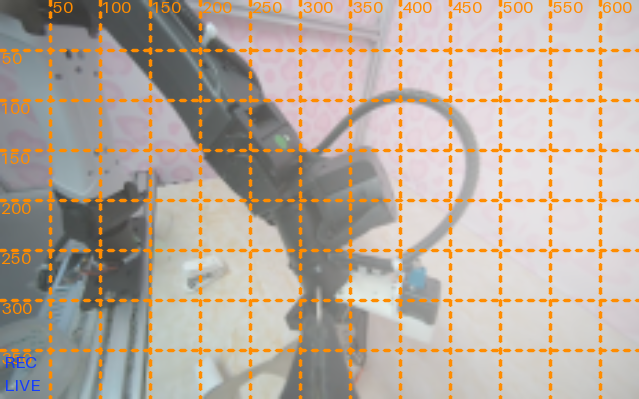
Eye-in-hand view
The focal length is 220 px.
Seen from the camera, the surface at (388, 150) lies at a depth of 82.8 cm.
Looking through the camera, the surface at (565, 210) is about 45.5 cm away.
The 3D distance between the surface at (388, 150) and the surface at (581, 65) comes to 47.7 cm.
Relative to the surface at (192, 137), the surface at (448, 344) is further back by 16.0 cm.
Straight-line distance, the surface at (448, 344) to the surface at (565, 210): 37.2 cm.
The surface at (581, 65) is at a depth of 41.0 cm.
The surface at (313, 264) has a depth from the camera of 22.5 cm.
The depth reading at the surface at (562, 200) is 45.7 cm.
